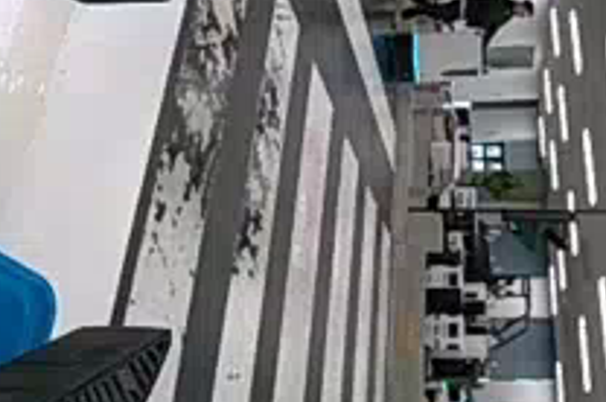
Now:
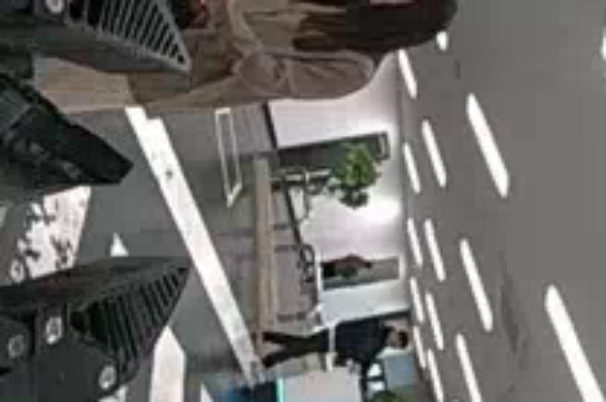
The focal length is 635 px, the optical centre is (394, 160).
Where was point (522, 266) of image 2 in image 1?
out of view
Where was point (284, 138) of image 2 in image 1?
out of view
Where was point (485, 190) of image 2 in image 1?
out of view
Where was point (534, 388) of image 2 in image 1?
out of view
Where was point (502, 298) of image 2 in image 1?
out of view
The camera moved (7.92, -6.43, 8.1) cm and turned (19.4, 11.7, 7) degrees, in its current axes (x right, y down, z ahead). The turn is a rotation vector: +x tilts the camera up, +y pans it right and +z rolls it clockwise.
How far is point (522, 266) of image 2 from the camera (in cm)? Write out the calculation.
In image 1: out of view, so can't triangulate
Depth by eye ≈ 574.3 cm
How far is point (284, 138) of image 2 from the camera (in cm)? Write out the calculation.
In image 1: out of view, so can't triangulate
Depth by eye ≈ 1071.5 cm
